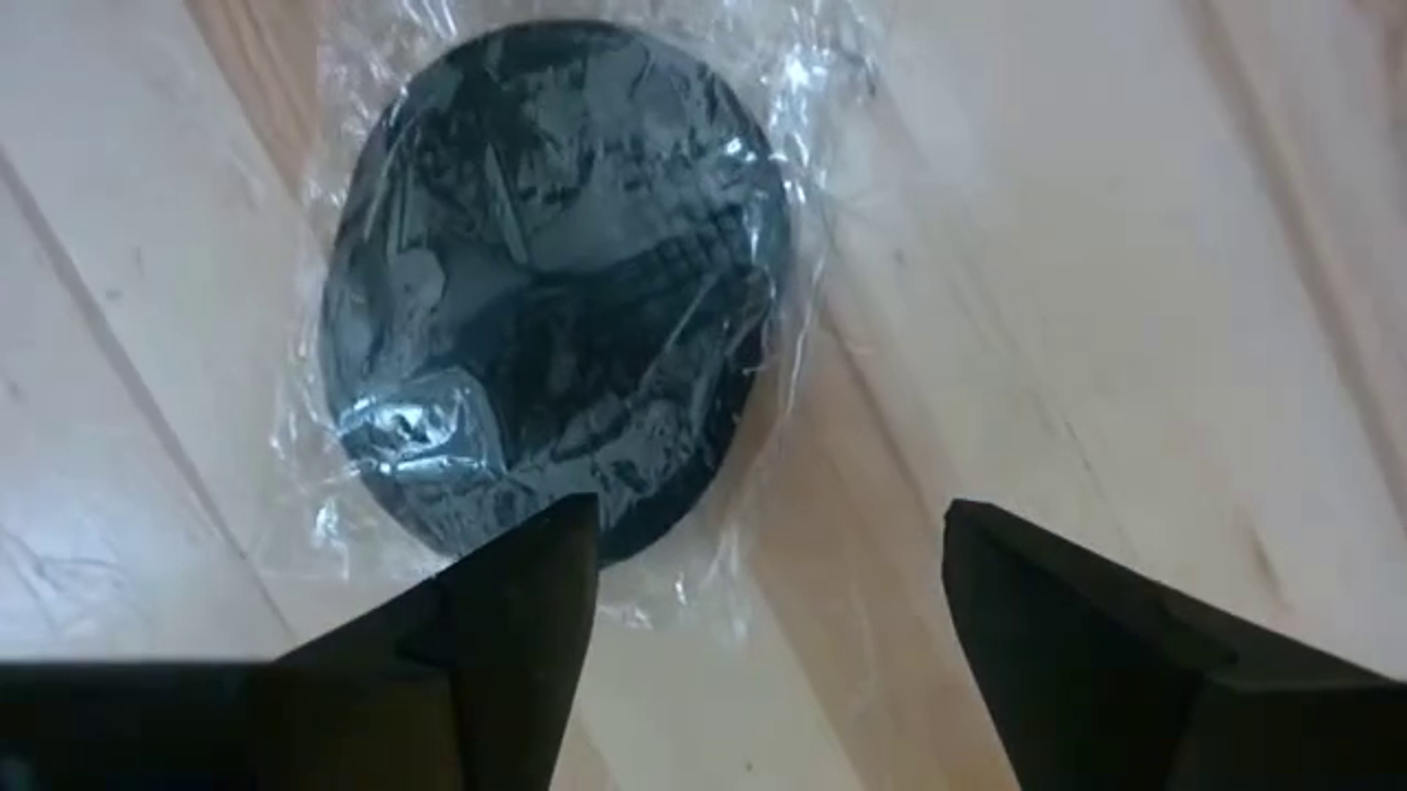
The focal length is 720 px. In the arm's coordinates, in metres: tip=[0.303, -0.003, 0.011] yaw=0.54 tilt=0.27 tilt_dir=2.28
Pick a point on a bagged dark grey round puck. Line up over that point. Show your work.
Bagged dark grey round puck: pixel (563, 244)
Where the gripper would land: (766, 485)
Gap right in the image ≈ -0.036 m
Gap up in the image ≈ 0.044 m
Image right, in the arm's axes = (cos(yaw), sin(yaw)) = (cos(0.54), sin(0.54)) = (0.858, 0.514)
Image up, in the arm's axes = (-sin(yaw), cos(yaw)) = (-0.514, 0.858)
Move = gap right × image right + gap up × image up = -0.036 × (0.858, 0.514) + 0.044 × (-0.514, 0.858) = (-0.054, 0.019) m
Goal = tip + move = (0.303, -0.003) + (-0.054, 0.019) = (0.249, 0.016) m
Distance to move = √((-0.054)² + 0.019²) = 0.057 m
Lined up before the move (within 0.02 m)? 0.057 ≥ 0.02, so no
